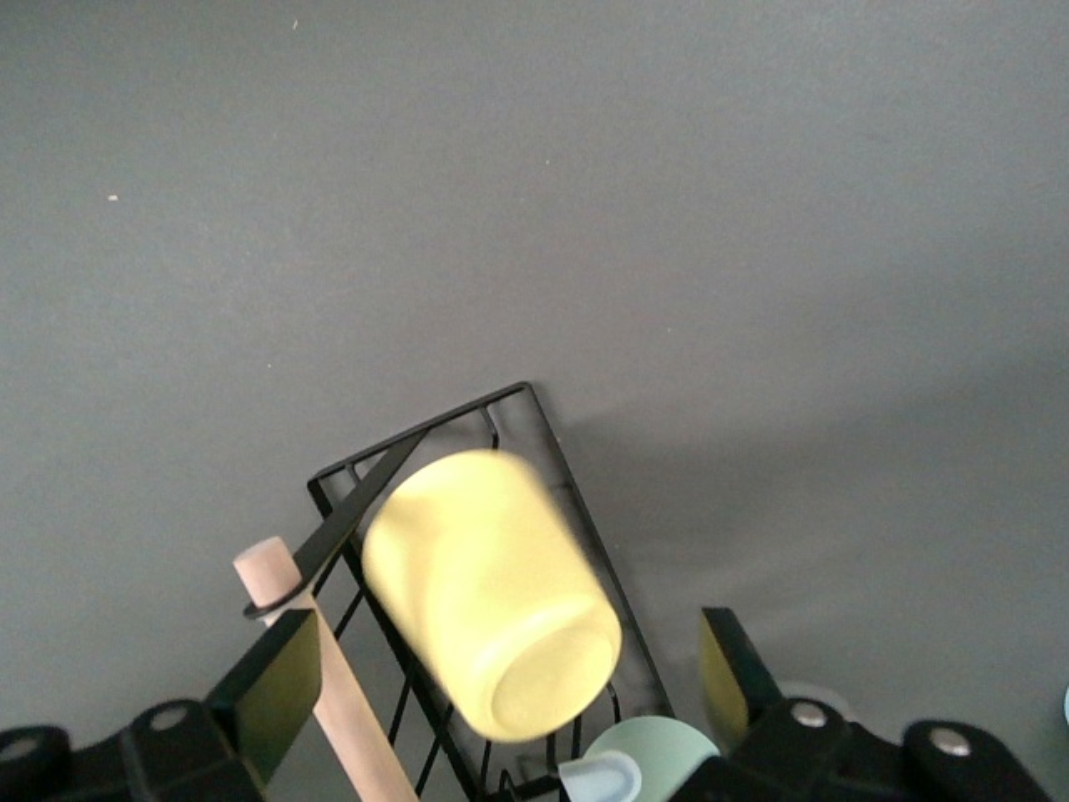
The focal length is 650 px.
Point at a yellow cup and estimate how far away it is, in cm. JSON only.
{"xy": [476, 568], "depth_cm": 21.8}
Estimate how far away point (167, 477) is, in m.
0.358
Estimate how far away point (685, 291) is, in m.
0.328
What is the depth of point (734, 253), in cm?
32.4
